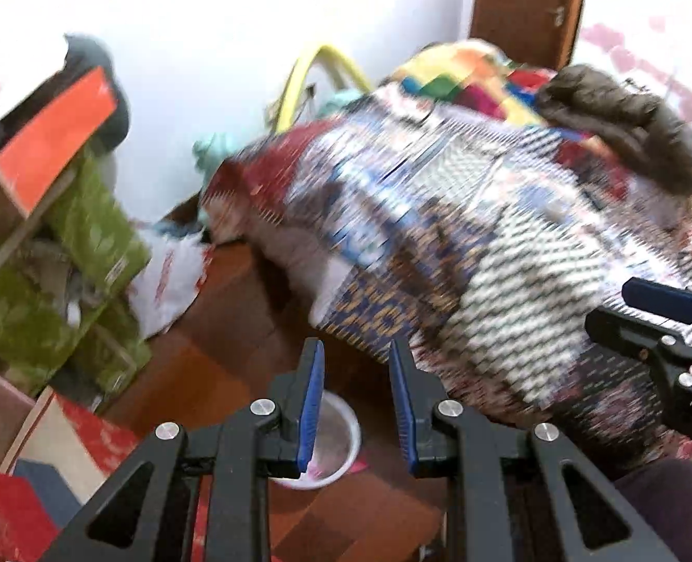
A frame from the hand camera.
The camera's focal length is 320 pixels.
Query: How far away does the spot at pixel x=377, y=69 sit from the point where this was shot? I need it in metres.
Result: 1.59 m
Query: Find the real distance, not the image one, between the spot at pixel x=367, y=165 and the spot at pixel x=368, y=216. I need it in metres.
Result: 0.08 m
Query: What distance separates the spot at pixel x=238, y=69 from the spot at pixel x=182, y=67? I need it in metres.
Result: 0.24 m
Query: In this picture, how far from the camera is the spot at pixel x=306, y=433? I need it in metres.
Result: 0.08 m
Query: The spot at pixel x=367, y=165: more than 0.61 m from the lens or not?
Result: nope
Query: Estimate the distance from the camera to the spot at pixel x=311, y=217. I need it in metres.
Result: 0.48 m
